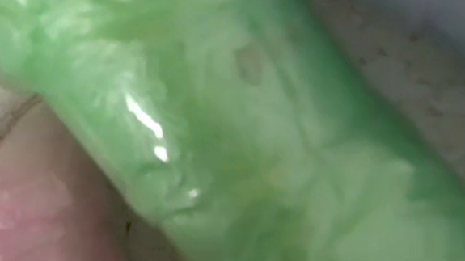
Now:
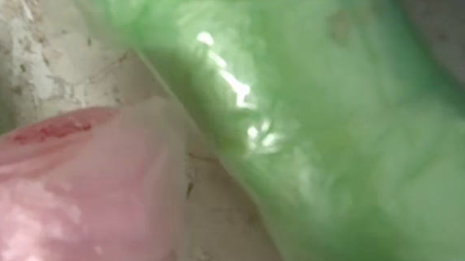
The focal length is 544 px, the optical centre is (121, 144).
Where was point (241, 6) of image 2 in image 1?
[135, 47]
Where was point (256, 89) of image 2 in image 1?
[163, 139]
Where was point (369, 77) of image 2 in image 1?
[289, 119]
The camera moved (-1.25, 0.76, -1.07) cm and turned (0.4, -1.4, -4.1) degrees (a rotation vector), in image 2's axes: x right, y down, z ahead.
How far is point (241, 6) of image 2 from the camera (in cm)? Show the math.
Same point in image 1: (135, 47)
Lens distortion: small, but non-square pixels can throw off triangulation
Depth ≈ 7.6 cm
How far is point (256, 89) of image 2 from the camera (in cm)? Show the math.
Same point in image 1: (163, 139)
Lens distortion: small
With the camera's turn undone = (163, 139) rotated by (-0.4, 1.4, 4.1) degrees = (177, 146)
Disparity in x = 177 − 256 = -79 px
Pixels from centre = 177 − 121 = 56 px
Depth = (focal length × move right − pixels from centre × move ahead) ÷ disparity = (544 × (-1.25) − 56 × (-1.07)) ÷ (-79) = (-680 − (-59.92)) ÷ (-79) = -620.08 ÷ (-79) = 7.8 cm
